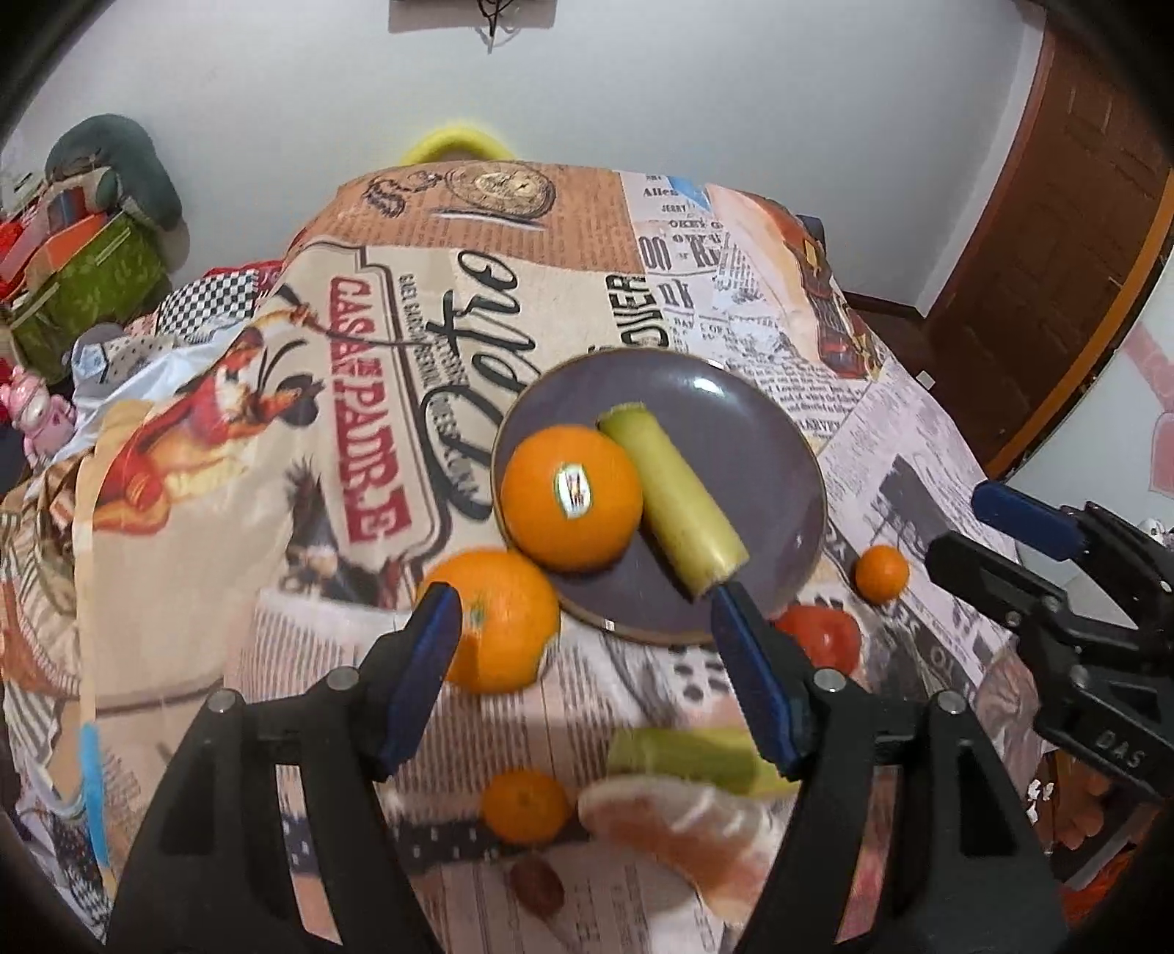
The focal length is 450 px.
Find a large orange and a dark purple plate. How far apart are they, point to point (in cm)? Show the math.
Large orange: pixel (572, 501), depth ≈ 18.2 cm
Dark purple plate: pixel (752, 459), depth ≈ 27.1 cm
Difference across the image ≈ 11.1 cm
Depth difference = 27.1 − 18.2 = 8.9 cm
Straight-line distance = √(difference across the image² + depth difference²) = √(11.1² + 8.9²) = 14.2 cm
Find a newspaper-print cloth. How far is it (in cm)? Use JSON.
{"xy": [275, 518], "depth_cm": 20.3}
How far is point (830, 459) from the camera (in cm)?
29.7
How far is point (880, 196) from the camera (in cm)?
120.9
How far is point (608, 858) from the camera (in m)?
0.136
